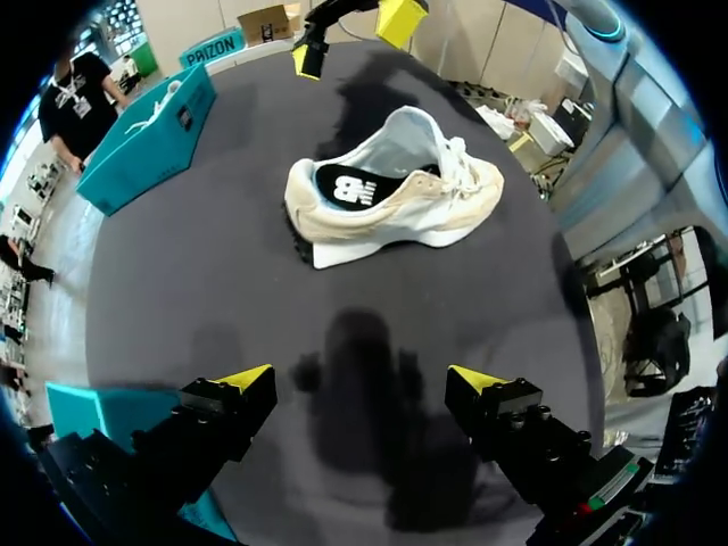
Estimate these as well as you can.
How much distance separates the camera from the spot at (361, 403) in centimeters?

23.6

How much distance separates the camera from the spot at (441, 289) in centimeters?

27.8

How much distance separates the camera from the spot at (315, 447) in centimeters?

21.7

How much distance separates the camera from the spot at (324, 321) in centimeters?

26.4

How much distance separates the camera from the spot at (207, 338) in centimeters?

25.2

